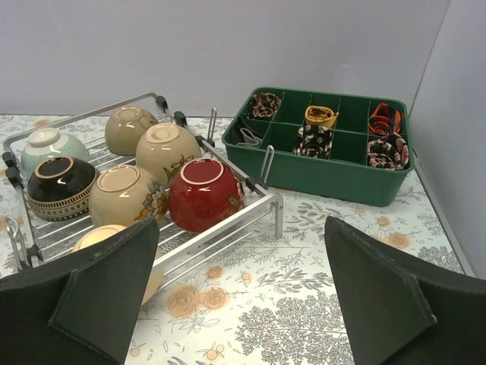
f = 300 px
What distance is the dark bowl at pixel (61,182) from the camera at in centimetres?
42.4 centimetres

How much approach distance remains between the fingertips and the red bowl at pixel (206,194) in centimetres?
16.1 centimetres

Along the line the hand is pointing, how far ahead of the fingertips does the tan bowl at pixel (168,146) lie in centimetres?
27.1 centimetres

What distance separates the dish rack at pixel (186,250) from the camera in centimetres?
33.6 centimetres

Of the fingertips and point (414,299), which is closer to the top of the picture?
The fingertips

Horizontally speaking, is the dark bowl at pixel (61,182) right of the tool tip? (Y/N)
N

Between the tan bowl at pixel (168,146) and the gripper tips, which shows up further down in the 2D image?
The gripper tips

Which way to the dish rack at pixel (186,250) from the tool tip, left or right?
Left

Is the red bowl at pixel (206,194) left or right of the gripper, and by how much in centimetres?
4.7 centimetres left

